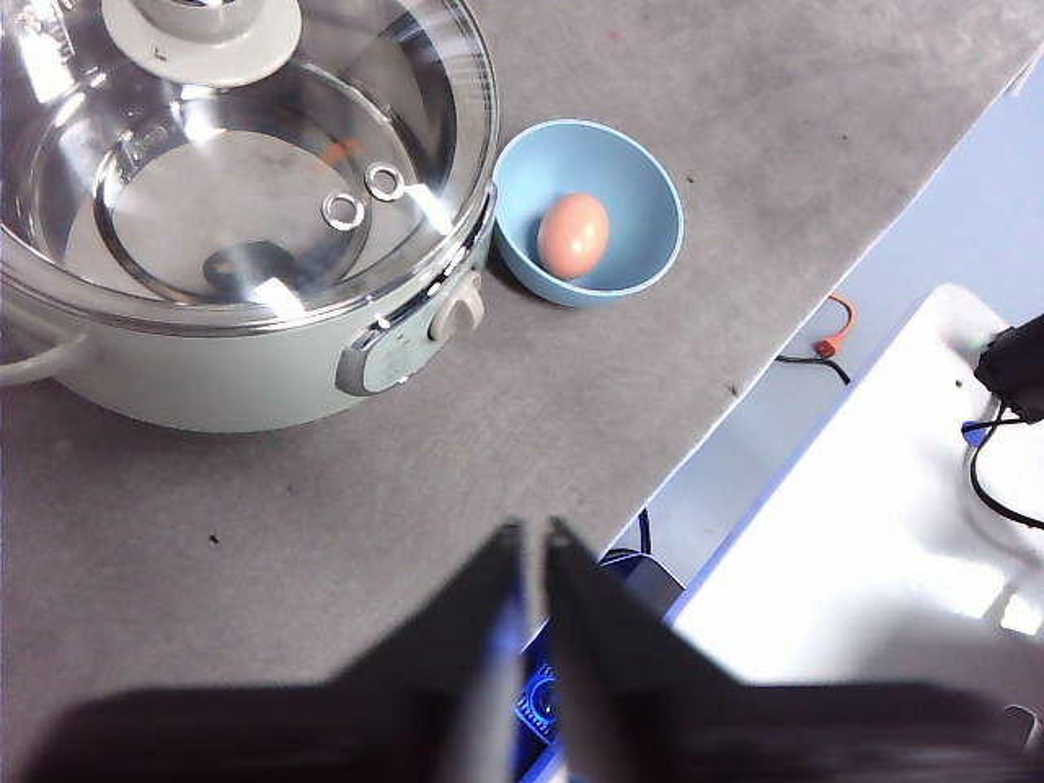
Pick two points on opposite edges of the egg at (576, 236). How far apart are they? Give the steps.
Actual size ≈ 4.4 cm
Endpoints: (539, 236), (609, 236)
Apparent size = 609 − 539 = 70 px
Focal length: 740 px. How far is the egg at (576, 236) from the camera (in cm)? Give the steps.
Depth = focal length × actual size ÷ apparent size = 740 × 4.4 ÷ 70 = 46.5 cm
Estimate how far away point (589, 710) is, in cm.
8.3
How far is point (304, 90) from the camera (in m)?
0.398
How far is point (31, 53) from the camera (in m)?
0.325
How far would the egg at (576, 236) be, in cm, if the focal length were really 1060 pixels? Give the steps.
Depth = focal length × actual size ÷ apparent size = 1060 × 4.4 ÷ 70 = 66.6 cm
